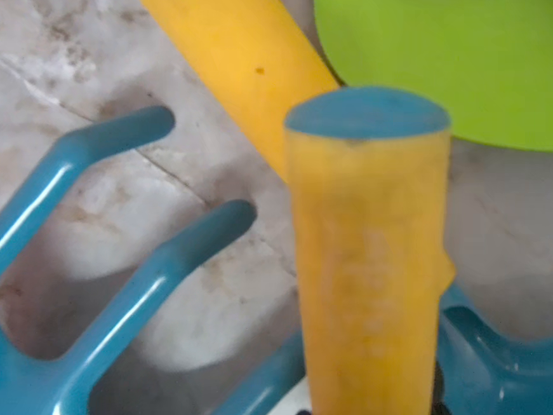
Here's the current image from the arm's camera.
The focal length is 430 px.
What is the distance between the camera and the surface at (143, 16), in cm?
Approx. 11.7 cm.
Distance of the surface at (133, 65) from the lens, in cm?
Approx. 11.9 cm.
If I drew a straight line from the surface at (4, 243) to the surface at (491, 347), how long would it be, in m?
Approx. 0.112 m.
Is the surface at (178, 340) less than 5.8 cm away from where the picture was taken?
No.
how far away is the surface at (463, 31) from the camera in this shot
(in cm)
Approx. 8.7 cm.
